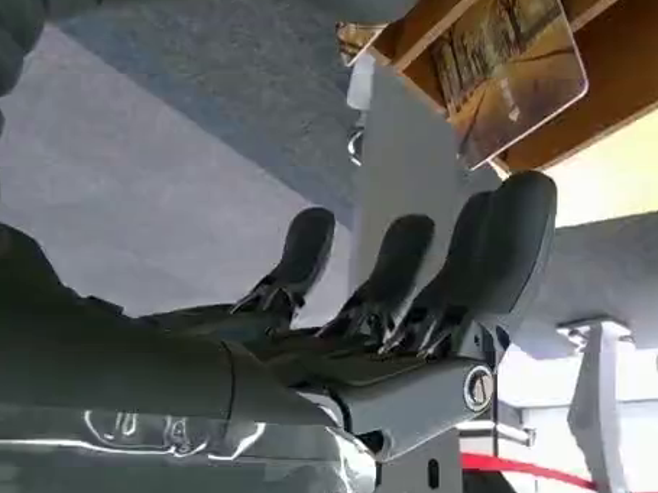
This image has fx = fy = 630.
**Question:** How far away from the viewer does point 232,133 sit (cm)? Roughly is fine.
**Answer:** Around 184 centimetres.

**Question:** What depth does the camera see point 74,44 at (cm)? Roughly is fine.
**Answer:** Around 157 centimetres.

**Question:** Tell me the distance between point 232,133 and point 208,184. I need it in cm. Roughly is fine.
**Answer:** Around 33 centimetres.

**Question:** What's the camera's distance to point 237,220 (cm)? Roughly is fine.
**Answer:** Around 235 centimetres.

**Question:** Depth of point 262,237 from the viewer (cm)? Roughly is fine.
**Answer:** Around 247 centimetres.

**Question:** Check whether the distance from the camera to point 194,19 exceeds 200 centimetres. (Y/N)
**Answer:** N.

